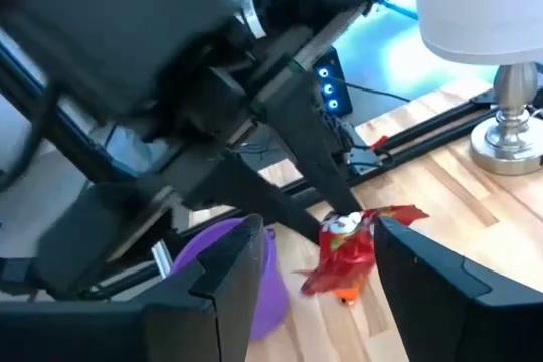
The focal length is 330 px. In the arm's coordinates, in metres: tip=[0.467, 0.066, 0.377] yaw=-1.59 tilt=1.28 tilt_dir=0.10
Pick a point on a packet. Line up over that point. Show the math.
Packet: pixel (340, 255)
Where the gripper would land: below the picture
Offset right in the picture ≈ -0.002 m
Offset up in the picture ≈ 0.010 m
Picture right, in the arm's axes = (cos(yaw), sin(yaw)) = (cos(-1.59), sin(-1.59)) = (-0.019, -1.000)
Picture up, in the arm's axes = (-sin(yaw), cos(yaw)) = (1.000, -0.019)
Move = offset right × picture right + offset up × picture up = -0.002 × (-0.019, -1.000) + 0.010 × (1.000, -0.019) = (0.010, 0.002) m
New position = tip + move = (0.467, 0.066) + (0.010, 0.002) = (0.477, 0.068) m
Distance to move = √(0.010² + 0.002²) = 0.010 m
Lined up before the move (within 0.02 m)? 0.010 < 0.02, so yes
